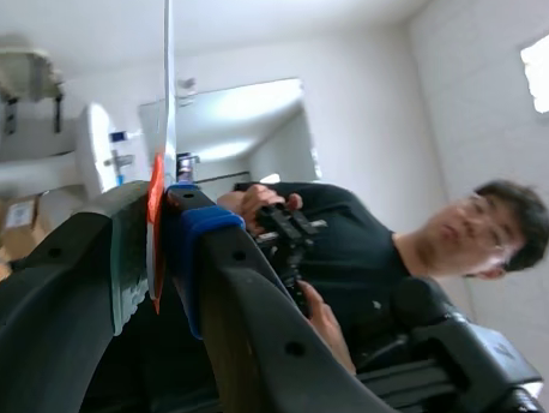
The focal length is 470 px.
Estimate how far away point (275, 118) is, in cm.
262.9
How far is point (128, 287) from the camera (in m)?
0.111
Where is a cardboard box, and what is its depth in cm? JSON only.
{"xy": [25, 227], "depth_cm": 202.7}
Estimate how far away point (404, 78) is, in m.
2.327
